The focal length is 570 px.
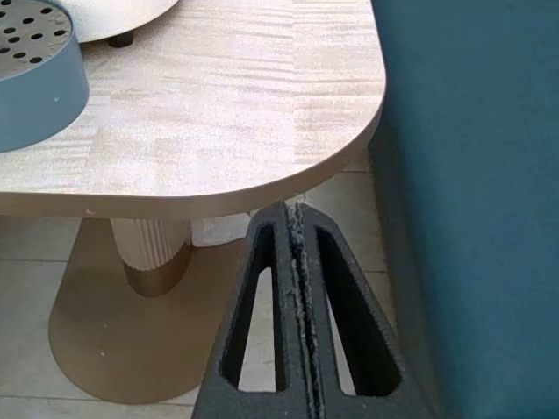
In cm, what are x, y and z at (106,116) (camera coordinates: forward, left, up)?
(38.6, 11.9, 6.4)

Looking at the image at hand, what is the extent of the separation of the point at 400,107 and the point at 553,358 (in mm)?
473

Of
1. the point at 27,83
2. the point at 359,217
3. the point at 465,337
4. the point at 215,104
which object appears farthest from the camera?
the point at 359,217

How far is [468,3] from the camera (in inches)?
45.45

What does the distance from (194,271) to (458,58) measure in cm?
65.4

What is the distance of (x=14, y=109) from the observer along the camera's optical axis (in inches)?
13.52

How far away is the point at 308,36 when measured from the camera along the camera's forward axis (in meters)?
0.460

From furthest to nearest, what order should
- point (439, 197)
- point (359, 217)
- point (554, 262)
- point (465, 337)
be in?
1. point (359, 217)
2. point (439, 197)
3. point (554, 262)
4. point (465, 337)

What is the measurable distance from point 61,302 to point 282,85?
0.907m

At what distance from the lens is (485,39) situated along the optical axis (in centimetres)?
105.7

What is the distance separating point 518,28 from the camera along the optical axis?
3.571ft

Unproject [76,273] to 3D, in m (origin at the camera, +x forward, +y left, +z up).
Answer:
(1.198, 0.441, -0.138)

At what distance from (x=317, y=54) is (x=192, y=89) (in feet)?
0.330

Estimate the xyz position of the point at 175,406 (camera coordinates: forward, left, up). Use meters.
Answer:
(0.998, 0.189, -0.358)

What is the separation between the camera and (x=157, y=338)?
1090 mm

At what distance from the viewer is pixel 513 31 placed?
1.078m

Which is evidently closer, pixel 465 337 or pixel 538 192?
pixel 465 337

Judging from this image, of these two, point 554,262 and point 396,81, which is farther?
point 396,81

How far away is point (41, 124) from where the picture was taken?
359mm

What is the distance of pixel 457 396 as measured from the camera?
0.603m

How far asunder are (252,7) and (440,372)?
0.440 metres

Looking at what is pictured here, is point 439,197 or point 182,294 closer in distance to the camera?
point 439,197

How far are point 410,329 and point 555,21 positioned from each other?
2.248 feet
